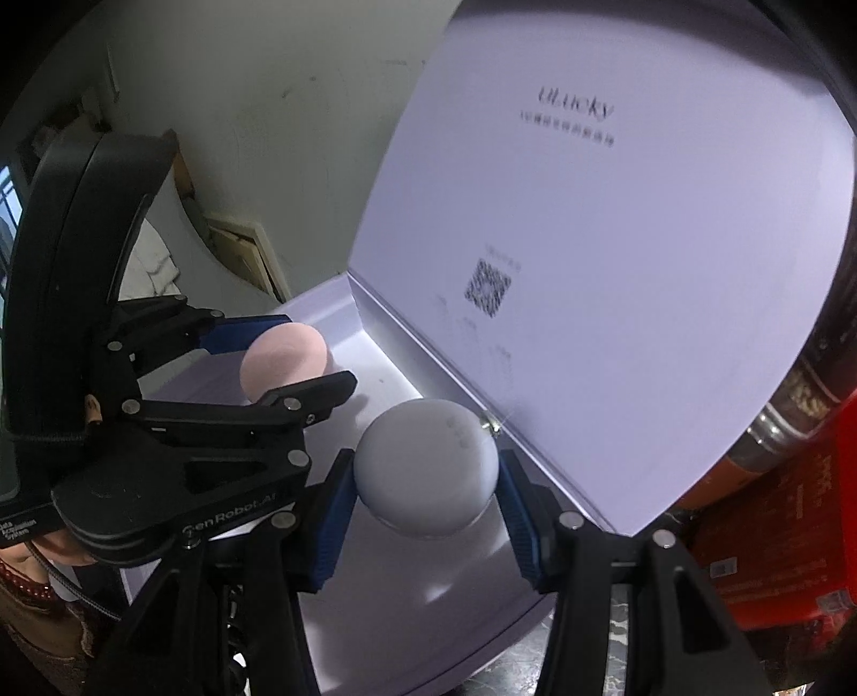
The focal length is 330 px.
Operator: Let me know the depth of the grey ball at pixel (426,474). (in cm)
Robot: Estimated at 9.8 centimetres.
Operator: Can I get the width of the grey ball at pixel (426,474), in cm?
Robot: The grey ball at pixel (426,474): about 4.7 centimetres.
